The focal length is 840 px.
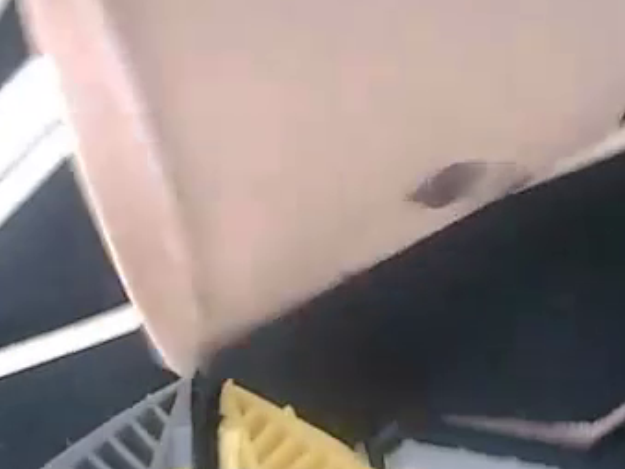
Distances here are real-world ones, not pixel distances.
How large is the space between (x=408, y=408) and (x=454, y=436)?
0.056ft

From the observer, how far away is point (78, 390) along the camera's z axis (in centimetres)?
22.3

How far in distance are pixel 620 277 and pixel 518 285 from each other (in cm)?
2.6

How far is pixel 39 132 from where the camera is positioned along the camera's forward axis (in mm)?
192

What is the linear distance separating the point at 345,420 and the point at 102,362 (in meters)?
0.068

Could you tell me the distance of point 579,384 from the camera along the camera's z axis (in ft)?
0.754

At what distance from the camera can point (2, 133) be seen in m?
0.192

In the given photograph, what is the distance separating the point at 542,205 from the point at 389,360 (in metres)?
0.057

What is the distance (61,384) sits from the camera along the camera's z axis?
22.2 centimetres

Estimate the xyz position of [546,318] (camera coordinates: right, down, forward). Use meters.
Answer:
(0.061, 0.022, 0.221)

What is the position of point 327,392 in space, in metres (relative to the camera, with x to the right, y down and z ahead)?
(0.004, 0.043, 0.227)

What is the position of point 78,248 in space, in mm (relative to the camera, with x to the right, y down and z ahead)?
(-58, 3, 205)

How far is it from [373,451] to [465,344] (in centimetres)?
4.1

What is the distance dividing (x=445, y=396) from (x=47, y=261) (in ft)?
0.366

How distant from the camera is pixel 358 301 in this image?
21.6cm

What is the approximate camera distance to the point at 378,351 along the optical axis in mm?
223

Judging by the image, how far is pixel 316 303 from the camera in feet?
0.708

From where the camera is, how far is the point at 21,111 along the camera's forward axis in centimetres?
19.0
